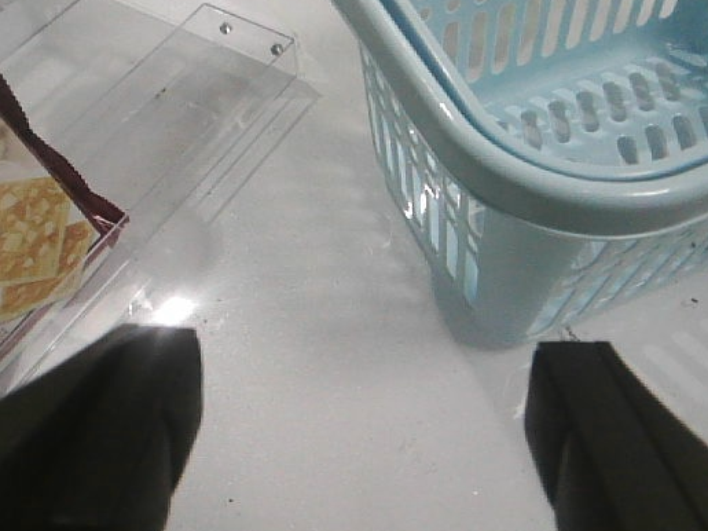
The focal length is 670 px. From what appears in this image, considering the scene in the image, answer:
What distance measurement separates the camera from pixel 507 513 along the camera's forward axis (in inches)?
12.94

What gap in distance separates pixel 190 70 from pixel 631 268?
1.099ft

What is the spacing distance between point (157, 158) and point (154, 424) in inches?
15.02

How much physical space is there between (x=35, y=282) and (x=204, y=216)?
10.4cm

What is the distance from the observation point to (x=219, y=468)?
0.344 metres

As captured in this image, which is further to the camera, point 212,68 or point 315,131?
point 212,68

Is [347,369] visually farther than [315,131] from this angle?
No

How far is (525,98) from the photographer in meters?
0.456

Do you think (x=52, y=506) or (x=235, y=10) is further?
(x=235, y=10)

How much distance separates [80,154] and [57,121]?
0.038 meters

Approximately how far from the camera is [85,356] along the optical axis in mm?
98

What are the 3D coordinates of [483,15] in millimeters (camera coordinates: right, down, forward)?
(79, -152, 402)

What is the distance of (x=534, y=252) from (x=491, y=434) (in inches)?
4.93

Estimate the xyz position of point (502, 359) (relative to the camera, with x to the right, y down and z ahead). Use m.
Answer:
(0.081, 0.051, 0.368)

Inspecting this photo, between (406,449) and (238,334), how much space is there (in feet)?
0.363

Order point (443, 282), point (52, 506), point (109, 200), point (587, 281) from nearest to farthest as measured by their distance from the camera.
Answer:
point (52, 506)
point (587, 281)
point (443, 282)
point (109, 200)

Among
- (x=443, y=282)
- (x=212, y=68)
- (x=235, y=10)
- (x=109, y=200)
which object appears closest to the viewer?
(x=443, y=282)

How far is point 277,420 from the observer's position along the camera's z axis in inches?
13.97

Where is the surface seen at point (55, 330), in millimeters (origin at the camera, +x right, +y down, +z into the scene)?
(-162, 35, 378)

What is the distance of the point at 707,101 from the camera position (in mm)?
448

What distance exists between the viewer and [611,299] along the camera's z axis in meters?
0.357

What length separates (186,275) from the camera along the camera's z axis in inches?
15.79

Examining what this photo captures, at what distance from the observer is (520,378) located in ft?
1.189
